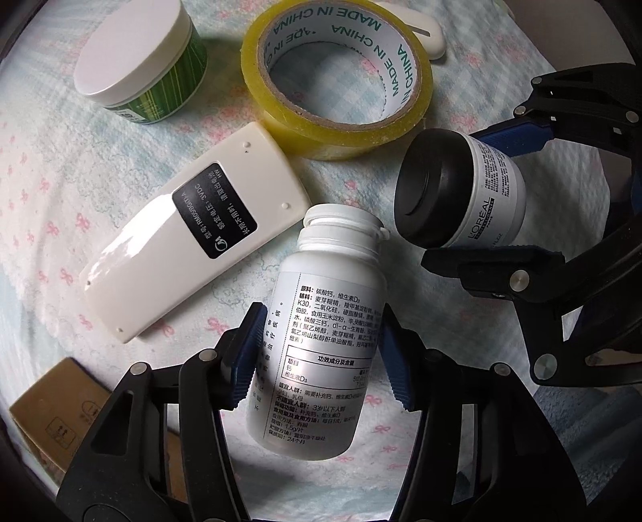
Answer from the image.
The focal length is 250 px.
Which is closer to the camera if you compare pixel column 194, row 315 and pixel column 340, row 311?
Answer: pixel column 340, row 311
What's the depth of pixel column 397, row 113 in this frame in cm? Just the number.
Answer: 9.6
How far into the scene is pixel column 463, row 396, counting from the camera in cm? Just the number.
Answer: 6.1
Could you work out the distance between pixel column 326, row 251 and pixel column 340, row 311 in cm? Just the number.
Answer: 2.4
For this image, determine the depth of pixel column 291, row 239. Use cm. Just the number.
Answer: 12.7
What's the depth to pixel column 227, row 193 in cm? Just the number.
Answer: 10.8
